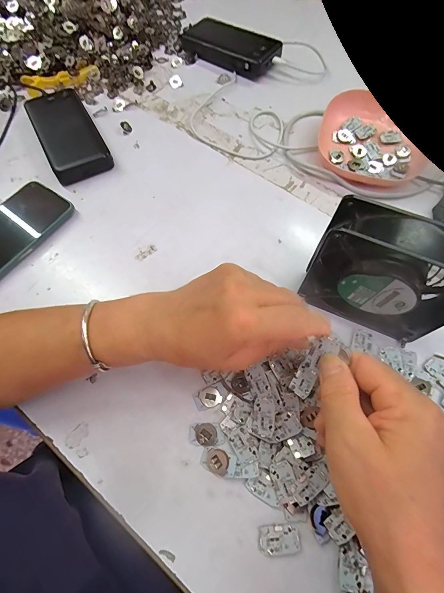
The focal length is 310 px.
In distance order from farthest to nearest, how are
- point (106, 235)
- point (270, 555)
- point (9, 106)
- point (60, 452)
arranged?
point (9, 106), point (106, 235), point (60, 452), point (270, 555)

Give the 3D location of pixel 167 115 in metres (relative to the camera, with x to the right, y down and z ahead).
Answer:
(-0.081, -0.268, 0.454)

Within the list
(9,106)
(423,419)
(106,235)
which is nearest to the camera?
(423,419)

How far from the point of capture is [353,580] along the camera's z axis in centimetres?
22.4

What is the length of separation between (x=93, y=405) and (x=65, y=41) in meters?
0.552

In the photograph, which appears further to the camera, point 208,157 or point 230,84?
point 230,84

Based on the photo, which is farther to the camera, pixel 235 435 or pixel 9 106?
pixel 9 106

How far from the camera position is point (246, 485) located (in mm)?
252

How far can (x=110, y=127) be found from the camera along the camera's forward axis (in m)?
0.437

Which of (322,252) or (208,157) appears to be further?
(208,157)

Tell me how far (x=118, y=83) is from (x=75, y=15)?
141 mm

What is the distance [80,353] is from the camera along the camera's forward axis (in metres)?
0.227

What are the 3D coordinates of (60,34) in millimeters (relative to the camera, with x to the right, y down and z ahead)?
(-253, -409, 479)

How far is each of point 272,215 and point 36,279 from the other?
279mm

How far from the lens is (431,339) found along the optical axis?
30.7 centimetres

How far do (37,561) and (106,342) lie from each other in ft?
0.426

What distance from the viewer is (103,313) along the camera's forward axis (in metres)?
0.237

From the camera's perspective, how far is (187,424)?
27.5cm

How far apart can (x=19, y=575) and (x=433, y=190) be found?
525 millimetres

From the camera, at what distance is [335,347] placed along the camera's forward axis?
21.1 cm

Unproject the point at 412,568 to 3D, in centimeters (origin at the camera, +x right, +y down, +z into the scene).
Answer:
(8.9, 12.7, 14.3)

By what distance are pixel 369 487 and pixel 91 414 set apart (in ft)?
0.754

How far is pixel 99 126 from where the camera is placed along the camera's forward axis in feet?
1.446
